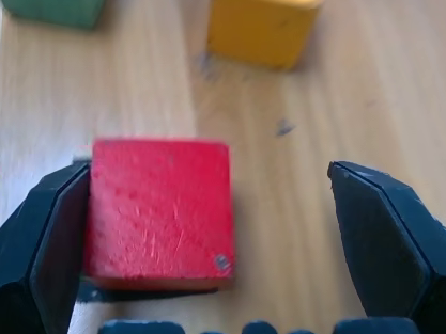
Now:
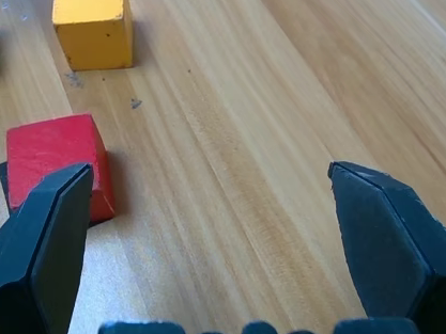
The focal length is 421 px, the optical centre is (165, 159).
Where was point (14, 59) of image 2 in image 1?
[130, 15]
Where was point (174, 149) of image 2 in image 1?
[325, 216]
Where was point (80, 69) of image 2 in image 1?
[218, 57]
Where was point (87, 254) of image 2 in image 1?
hidden
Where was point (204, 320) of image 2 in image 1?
out of view
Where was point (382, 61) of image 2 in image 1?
out of view
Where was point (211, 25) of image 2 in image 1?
[411, 44]
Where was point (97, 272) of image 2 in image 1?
out of view
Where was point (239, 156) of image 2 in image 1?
hidden
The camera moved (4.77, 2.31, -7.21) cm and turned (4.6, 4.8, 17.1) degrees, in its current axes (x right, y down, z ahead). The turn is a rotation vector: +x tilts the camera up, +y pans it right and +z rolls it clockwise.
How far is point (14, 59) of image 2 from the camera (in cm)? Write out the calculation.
Match in image 1: (130, 15)
Lens distortion: small
Without the rotation = (130, 15) rotated by (-4.6, -4.8, -17.1) degrees = (60, 71)
Parallax in x = 60 - 14 = 46 px
Pixels from centre = 60 - 165 = -105 px
Depth = (focal length * move right - pixels from centre * move ahead) / parallax = (421 * 4.77 - (-105) * (-7.21)) / 46 = (2008.17 - 757.05) / 46 = 1251.12 / 46 = 27.2 cm
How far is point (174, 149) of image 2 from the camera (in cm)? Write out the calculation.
Match in image 1: (325, 216)
Lens distortion: small
Without the rotation = (325, 216) rotated by (-4.6, -4.8, -17.1) degrees = (302, 204)
Parallax in x = 302 - 174 = 128 px
Pixels from centre = 302 - 165 = 137 px
Depth = (focal length * move right - pixels from centre * move ahead) / parallax = (421 * 4.77 - 137 * (-7.21)) / 128 = (2008.17 - (-987.77)) / 128 = 2995.94 / 128 = 23.4 cm
